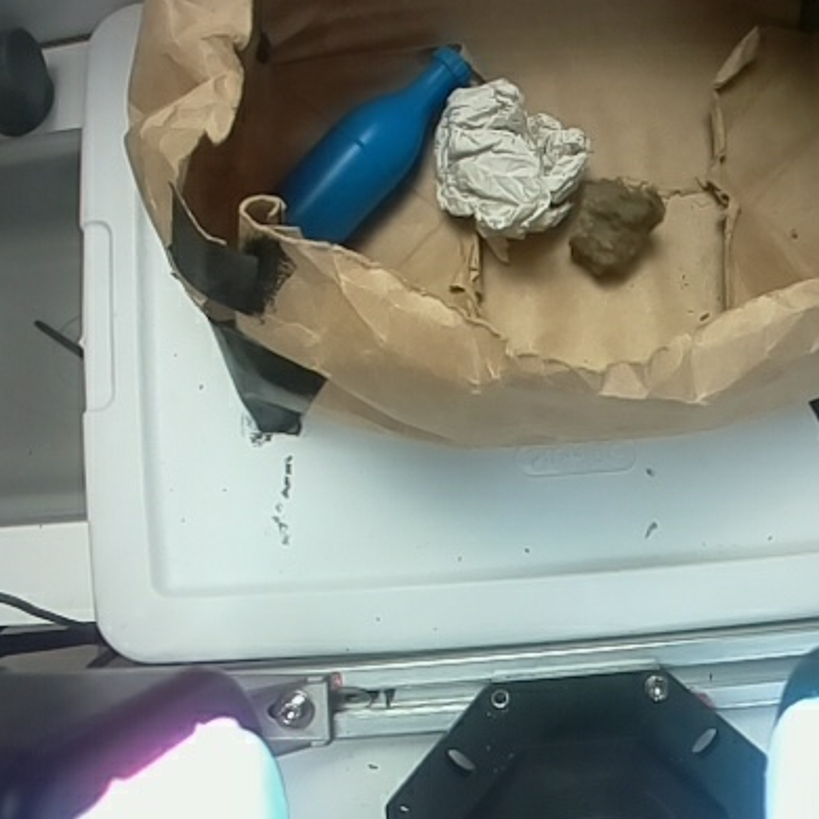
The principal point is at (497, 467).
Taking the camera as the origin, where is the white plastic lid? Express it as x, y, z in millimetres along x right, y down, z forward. (23, 31, 283)
